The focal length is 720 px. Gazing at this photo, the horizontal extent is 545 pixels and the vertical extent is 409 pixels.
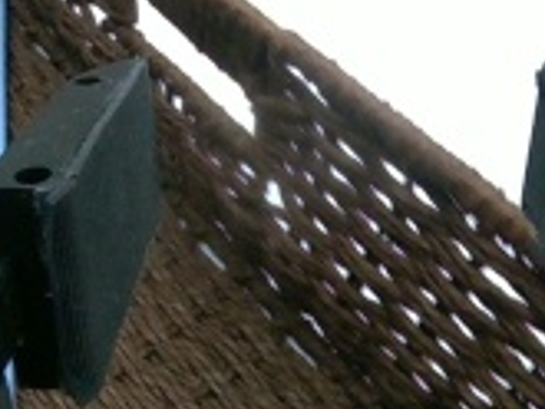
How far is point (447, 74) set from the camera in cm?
37.8

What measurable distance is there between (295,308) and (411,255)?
0.243 ft

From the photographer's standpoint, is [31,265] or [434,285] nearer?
[31,265]

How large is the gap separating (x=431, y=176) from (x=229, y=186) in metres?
0.093

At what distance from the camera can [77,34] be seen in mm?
314

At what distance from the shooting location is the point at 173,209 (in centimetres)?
30.0

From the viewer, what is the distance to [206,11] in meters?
0.228

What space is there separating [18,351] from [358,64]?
31.5 centimetres

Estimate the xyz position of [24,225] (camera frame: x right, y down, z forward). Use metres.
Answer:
(-0.027, 0.002, 0.079)

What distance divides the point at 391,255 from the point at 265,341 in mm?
80

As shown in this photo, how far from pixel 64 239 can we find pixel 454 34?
36.0 cm

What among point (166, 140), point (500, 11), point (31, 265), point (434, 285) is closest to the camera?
point (31, 265)

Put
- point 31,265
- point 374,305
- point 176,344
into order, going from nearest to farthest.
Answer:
point 31,265 → point 374,305 → point 176,344

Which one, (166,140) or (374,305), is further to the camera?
(166,140)

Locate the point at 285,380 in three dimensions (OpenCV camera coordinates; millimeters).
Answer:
(5, 62, 257)

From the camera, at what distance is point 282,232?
0.792ft

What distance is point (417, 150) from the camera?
0.181m

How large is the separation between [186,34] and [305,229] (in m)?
0.077

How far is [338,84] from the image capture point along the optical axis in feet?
0.642

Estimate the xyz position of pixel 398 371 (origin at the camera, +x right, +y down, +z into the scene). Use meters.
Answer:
(0.039, 0.052, 0.224)

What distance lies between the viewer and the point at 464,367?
19.8cm

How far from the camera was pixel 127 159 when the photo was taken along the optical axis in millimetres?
100
